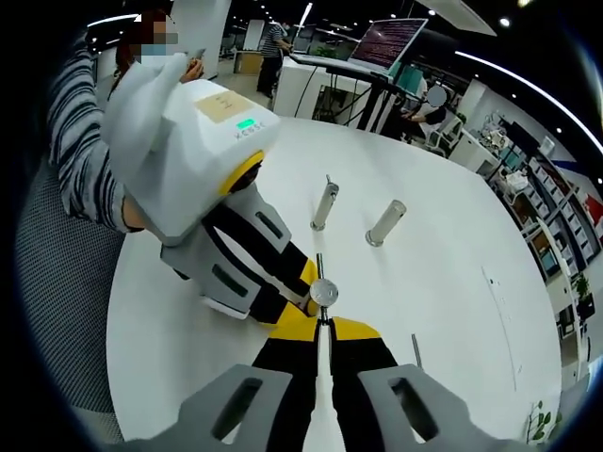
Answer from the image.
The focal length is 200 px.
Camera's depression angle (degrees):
50
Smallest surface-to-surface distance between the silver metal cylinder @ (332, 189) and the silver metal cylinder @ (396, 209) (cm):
6
